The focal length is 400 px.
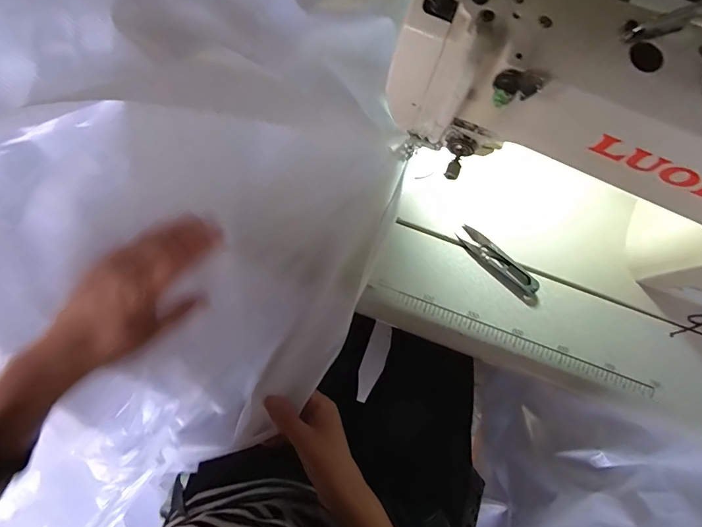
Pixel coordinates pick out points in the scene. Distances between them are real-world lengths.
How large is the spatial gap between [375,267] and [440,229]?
0.087 metres

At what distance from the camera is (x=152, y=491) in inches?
25.45

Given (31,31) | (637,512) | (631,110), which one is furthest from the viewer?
(637,512)

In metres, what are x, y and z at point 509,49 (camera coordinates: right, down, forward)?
(0.097, -0.132, 0.242)

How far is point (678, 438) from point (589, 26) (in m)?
0.596

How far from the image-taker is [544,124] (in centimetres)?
27.9

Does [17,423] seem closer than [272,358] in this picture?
Yes

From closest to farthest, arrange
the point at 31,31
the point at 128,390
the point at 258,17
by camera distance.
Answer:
the point at 31,31 → the point at 258,17 → the point at 128,390

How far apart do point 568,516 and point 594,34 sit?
649mm

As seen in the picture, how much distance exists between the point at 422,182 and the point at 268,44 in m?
0.215

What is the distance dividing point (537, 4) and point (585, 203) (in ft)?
0.906

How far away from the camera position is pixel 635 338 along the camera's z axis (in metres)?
0.433

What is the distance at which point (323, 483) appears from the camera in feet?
1.310

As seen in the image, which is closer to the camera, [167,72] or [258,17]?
[167,72]

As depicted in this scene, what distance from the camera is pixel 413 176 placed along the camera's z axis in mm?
456

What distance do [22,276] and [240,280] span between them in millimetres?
176

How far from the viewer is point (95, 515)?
62.1 centimetres

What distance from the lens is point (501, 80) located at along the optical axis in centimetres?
24.5

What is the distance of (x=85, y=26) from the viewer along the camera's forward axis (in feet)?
0.941

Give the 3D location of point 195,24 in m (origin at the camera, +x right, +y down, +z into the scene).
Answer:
(-0.123, -0.189, 0.309)

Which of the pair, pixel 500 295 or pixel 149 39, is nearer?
pixel 149 39

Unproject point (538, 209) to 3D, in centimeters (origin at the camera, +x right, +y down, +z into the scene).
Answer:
(22.1, -6.4, 47.0)

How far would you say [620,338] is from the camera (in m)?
0.436
